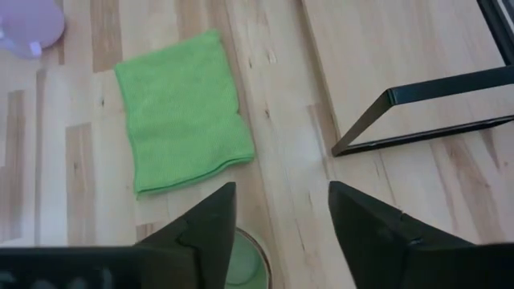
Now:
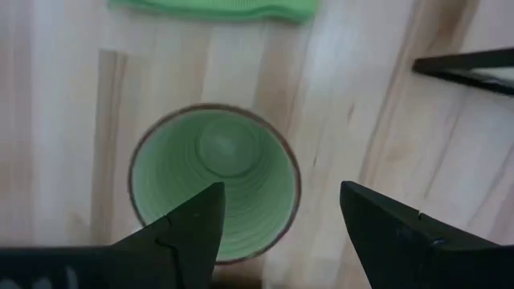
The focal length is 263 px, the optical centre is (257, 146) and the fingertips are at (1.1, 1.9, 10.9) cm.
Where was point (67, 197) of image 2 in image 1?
out of view
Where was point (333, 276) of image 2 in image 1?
out of view
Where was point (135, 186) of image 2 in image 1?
out of view
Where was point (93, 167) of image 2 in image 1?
out of view
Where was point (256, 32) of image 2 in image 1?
[227, 178]
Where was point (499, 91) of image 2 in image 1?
[396, 144]
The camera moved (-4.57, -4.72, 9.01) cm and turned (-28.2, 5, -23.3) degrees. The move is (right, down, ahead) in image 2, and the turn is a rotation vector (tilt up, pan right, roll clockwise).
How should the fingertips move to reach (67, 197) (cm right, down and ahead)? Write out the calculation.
Same point in image 1: out of view, so can't triangulate
Estimated depth ~ 24.0 cm
Right of the camera ~ -17.6 cm
Down from the camera ~ 4.8 cm
Offset = (right, down, depth) - fingertips = (-17.6, 4.8, 24.0) - (1.1, 1.9, 10.9) = (-18.7, 2.9, 13.1) cm
Is that point where the fingertips would close? no
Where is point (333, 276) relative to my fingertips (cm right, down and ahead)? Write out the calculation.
Same point in image 1: out of view, so can't triangulate
Estimated depth ~ 27.1 cm
Right of the camera ~ 7.9 cm
Down from the camera ~ 13.6 cm
Offset = (right, down, depth) - fingertips = (7.9, 13.6, 27.1) - (1.1, 1.9, 10.9) = (6.8, 11.7, 16.2) cm
Is that point where the fingertips would close? no
